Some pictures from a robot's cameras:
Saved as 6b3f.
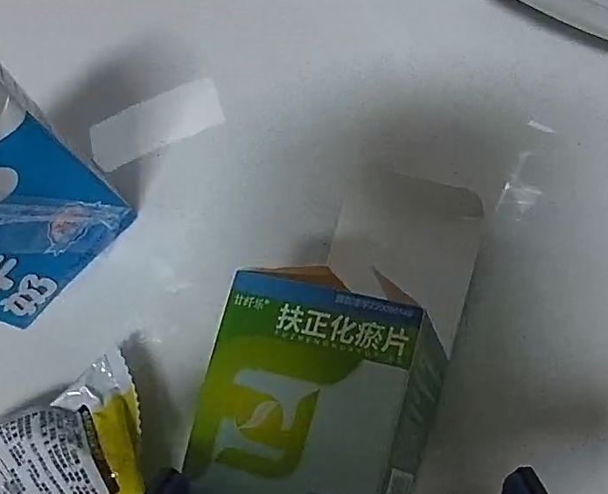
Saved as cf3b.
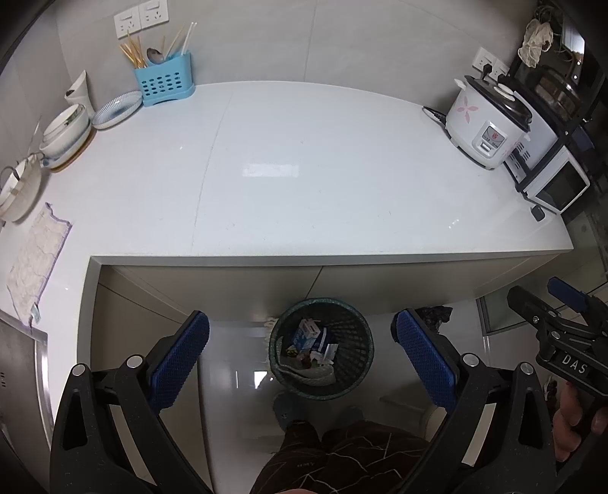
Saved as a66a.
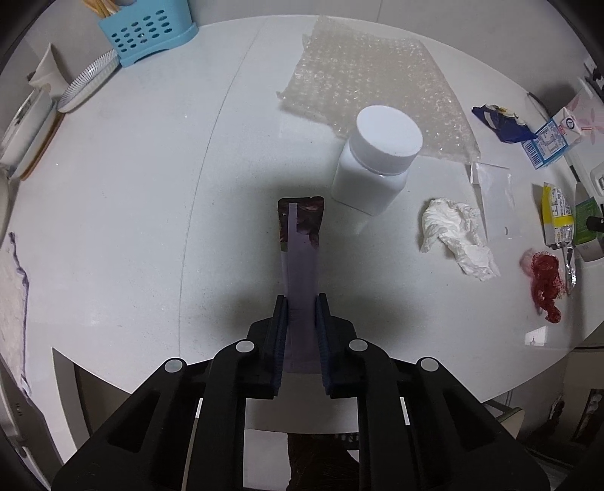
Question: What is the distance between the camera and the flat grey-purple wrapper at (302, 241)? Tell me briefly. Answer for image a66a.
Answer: It's roughly 0.131 meters from the lens.

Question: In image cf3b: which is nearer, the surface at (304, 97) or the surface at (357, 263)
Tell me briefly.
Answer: The surface at (357, 263) is closer to the camera.

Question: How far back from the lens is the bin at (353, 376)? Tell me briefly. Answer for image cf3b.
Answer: 0.574 meters from the camera.

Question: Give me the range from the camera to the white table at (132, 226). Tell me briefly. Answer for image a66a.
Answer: The depth is 0.160 meters.

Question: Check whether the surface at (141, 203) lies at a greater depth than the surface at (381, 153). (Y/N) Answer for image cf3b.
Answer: N

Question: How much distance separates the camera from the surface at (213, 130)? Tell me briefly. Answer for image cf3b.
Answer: Roughly 0.420 meters.

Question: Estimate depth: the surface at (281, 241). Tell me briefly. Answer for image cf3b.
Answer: It's 0.325 meters away.

